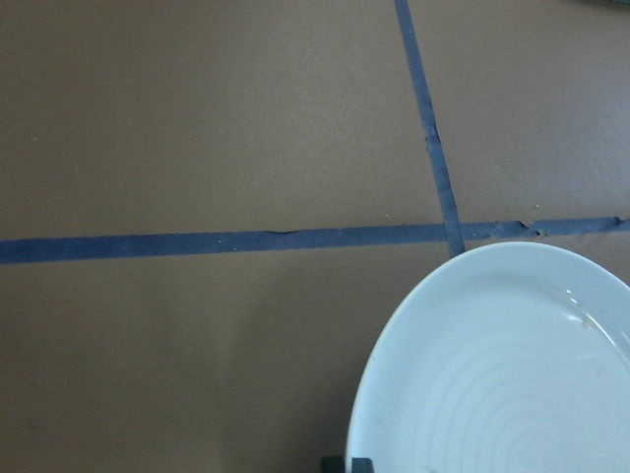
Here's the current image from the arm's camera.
Query: what depth is the point at (456, 260) at
Tell me briefly.
Result: The range from the camera to the point at (456, 260) is 19.9 centimeters.
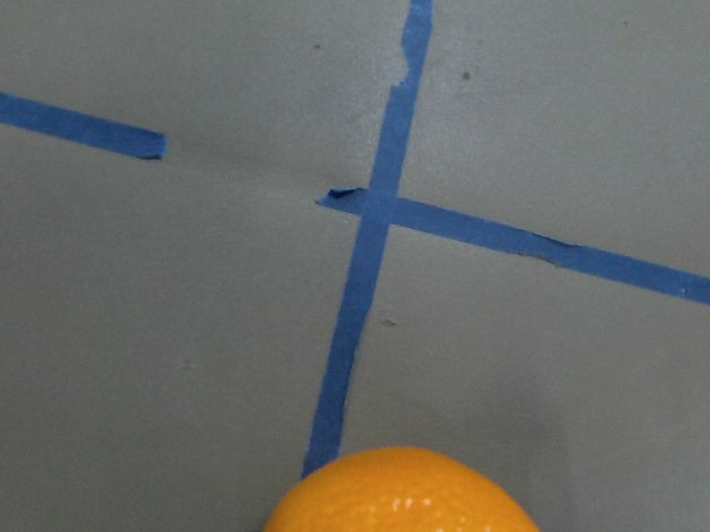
Query: what depth is the point at (654, 242) at
Tell me briefly.
Result: The range from the camera to the point at (654, 242) is 18.9 centimeters.
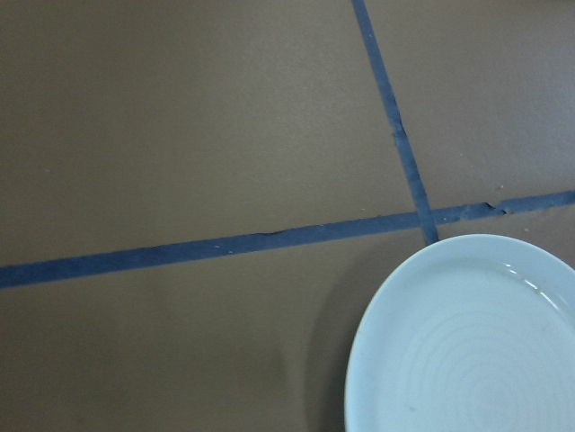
Query: what depth is the point at (409, 333) at
Tell me briefly.
Result: The range from the camera to the point at (409, 333) is 22.4 centimeters.
